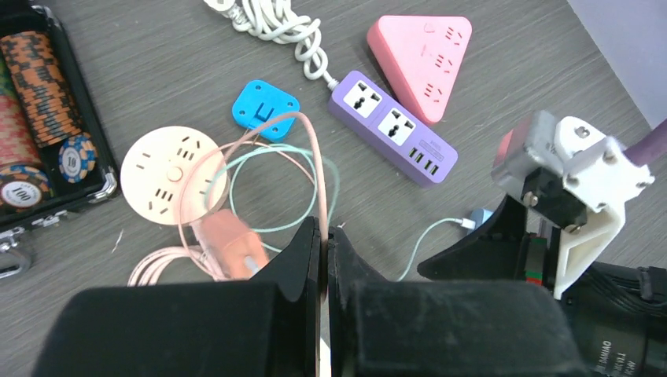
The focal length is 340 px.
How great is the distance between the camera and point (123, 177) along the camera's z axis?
32.7 centimetres

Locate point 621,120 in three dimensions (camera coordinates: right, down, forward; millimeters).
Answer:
(409, -98, 478)

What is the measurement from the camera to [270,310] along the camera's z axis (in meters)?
0.033

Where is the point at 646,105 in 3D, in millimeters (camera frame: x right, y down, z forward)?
(456, -122, 491)

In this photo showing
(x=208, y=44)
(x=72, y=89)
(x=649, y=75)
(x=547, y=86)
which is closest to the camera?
(x=72, y=89)

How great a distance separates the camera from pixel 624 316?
0.164 m

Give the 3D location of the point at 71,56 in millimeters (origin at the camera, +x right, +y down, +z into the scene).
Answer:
(-265, -134, 340)

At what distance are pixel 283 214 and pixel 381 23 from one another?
241mm

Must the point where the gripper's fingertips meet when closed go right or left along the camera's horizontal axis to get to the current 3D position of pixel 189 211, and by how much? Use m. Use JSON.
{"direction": "left", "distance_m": 0.138}

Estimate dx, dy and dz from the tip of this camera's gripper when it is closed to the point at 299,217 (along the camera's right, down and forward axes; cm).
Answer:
(-3.4, 1.3, 22.0)

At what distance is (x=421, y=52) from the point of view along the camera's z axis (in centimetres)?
39.5

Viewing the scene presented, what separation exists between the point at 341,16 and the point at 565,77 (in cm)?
32.5

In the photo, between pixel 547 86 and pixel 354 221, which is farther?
pixel 547 86

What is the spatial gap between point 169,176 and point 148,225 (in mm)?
61

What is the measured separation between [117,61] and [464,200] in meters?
0.430

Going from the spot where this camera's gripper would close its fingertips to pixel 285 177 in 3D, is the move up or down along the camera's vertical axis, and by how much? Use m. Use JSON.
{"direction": "up", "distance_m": 0.032}

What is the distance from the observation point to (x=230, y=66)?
1.291 ft

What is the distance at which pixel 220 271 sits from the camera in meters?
0.329

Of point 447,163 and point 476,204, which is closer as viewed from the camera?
point 447,163

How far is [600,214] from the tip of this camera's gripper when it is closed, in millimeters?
123

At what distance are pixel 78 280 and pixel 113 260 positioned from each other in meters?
0.036

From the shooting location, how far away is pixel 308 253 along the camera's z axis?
0.335ft

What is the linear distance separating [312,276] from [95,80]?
1.316 ft

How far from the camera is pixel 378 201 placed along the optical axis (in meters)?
0.397

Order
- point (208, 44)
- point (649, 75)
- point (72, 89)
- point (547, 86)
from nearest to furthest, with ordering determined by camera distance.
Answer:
point (72, 89)
point (208, 44)
point (547, 86)
point (649, 75)

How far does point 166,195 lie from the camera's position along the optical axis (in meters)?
0.331
